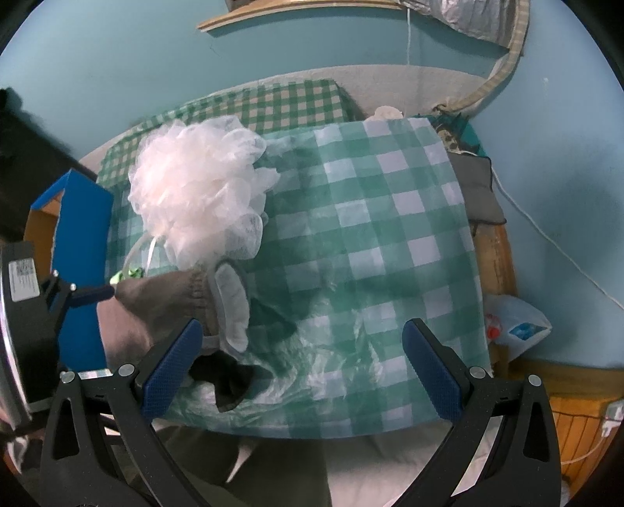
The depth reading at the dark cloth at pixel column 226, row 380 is 213 millimetres.
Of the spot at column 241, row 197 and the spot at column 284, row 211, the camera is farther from the spot at column 284, row 211.
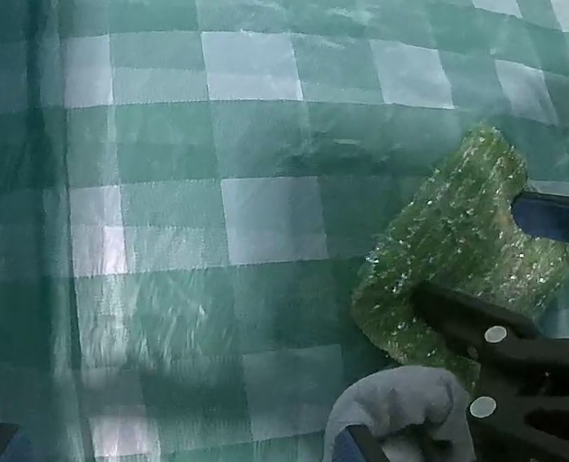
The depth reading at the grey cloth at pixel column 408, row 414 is 141 millimetres.
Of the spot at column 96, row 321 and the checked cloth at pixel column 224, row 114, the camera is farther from the checked cloth at pixel column 224, row 114.
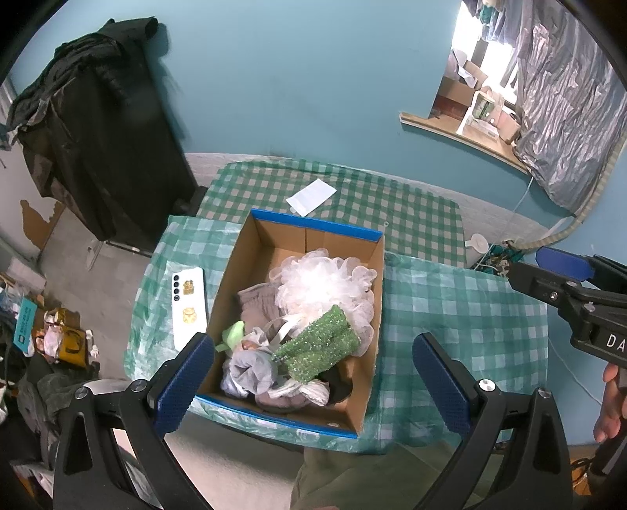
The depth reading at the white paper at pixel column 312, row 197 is 982 millimetres.
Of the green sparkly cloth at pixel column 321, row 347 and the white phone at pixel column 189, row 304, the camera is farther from the white phone.
